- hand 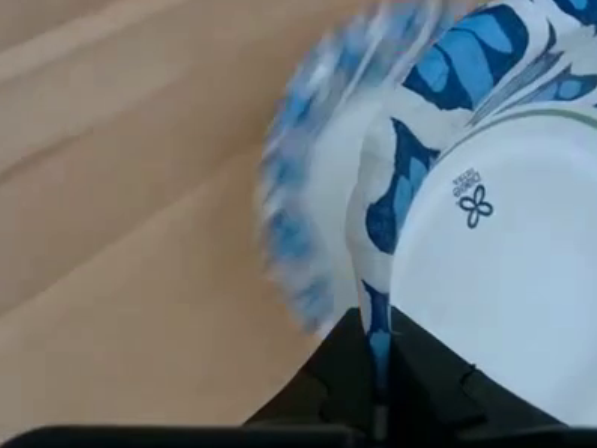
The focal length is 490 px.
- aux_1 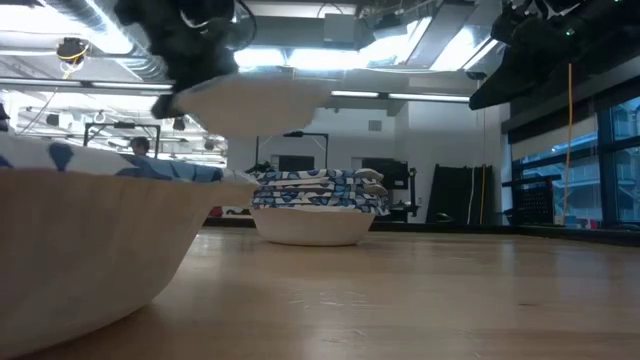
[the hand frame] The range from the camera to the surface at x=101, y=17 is 0.24 m.
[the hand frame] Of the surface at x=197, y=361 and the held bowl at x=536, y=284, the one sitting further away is the surface at x=197, y=361.
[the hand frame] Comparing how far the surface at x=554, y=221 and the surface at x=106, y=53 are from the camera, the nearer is the surface at x=554, y=221.
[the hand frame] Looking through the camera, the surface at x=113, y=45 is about 0.25 m away.
